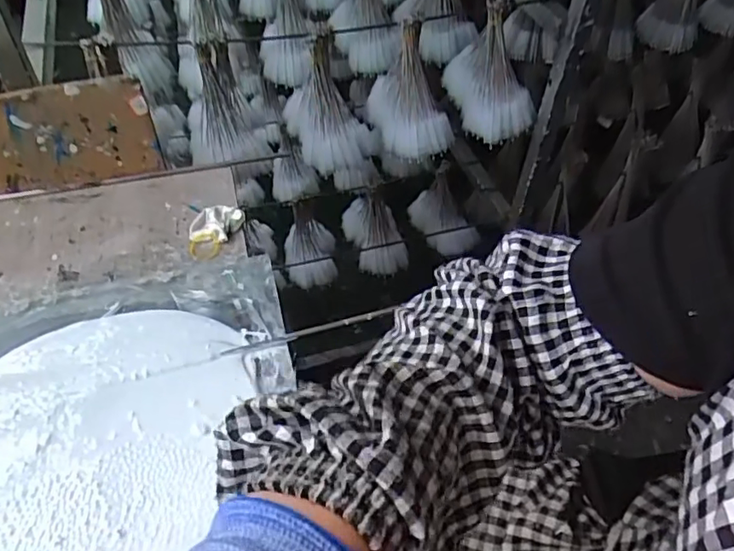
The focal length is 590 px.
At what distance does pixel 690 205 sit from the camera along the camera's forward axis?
0.268m

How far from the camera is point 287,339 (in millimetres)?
523

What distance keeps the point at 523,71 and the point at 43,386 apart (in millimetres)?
846

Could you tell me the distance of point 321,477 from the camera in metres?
0.209

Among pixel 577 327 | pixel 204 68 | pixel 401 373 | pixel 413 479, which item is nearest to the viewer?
pixel 413 479

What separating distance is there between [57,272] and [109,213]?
85mm

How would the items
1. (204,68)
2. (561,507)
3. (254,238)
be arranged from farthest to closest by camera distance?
1. (254,238)
2. (204,68)
3. (561,507)

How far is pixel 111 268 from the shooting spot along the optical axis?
1.895ft

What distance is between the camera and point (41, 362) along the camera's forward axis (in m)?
0.494

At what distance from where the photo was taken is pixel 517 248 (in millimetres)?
329

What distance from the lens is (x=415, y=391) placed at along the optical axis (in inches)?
10.68

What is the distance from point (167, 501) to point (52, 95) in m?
0.411

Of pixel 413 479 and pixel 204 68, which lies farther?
pixel 204 68

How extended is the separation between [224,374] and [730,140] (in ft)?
3.785

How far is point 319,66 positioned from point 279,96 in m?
0.633

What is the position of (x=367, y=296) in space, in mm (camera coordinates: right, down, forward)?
(2, 51, 1438)

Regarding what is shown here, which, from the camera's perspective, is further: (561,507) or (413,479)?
(561,507)

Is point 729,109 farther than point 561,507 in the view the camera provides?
Yes

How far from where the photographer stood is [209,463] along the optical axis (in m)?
0.450

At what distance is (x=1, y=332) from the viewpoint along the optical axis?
1.700ft

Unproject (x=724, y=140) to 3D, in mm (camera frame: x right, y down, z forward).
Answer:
(722, -273, 1189)

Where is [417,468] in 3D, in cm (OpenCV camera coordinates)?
(1.9, 7.3, 22.3)

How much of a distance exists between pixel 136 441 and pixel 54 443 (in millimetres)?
61
